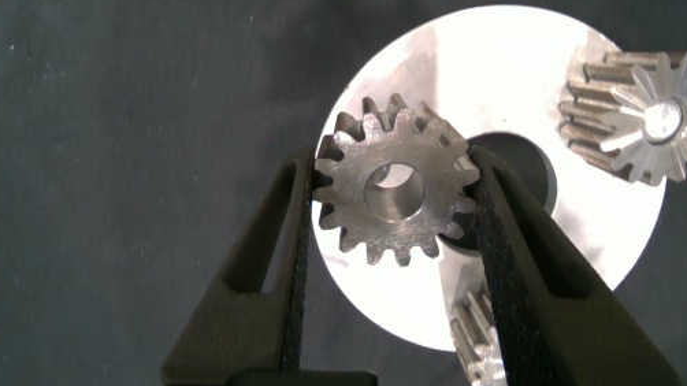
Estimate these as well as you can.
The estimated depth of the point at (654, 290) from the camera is 19.2 cm.
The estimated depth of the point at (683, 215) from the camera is 18.1 cm.
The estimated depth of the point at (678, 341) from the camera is 20.0 cm.
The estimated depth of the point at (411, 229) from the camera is 11.5 cm.
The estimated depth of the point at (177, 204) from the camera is 17.1 cm.
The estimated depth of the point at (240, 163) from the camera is 16.7 cm.
